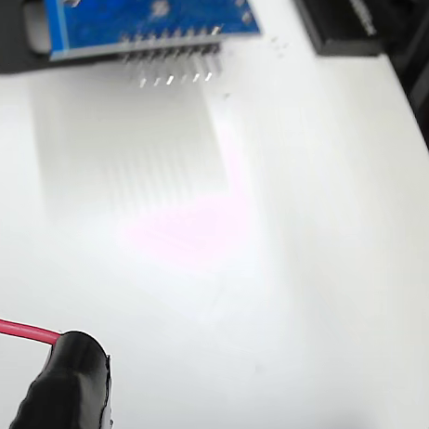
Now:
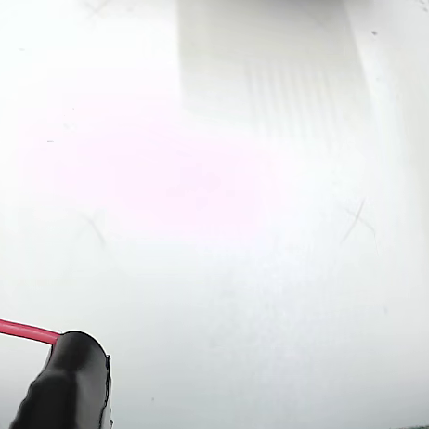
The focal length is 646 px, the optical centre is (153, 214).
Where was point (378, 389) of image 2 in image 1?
out of view
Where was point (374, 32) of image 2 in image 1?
[227, 95]
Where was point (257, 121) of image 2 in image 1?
[118, 215]
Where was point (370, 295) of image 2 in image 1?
[245, 365]
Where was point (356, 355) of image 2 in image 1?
[237, 420]
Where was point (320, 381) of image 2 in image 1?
out of view
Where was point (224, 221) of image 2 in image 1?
[99, 320]
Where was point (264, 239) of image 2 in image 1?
[138, 330]
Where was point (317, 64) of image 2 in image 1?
[171, 143]
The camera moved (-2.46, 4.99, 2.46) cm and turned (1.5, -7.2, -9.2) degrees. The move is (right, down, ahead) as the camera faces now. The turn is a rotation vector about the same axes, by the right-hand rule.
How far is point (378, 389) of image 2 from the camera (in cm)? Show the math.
In image 1: out of view, so can't triangulate
Depth by eye ≈ 22.7 cm
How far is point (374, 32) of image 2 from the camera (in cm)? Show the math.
In image 1: (227, 95)
Lens distortion: too large to triangulate
Depth by eye ≈ 30.1 cm
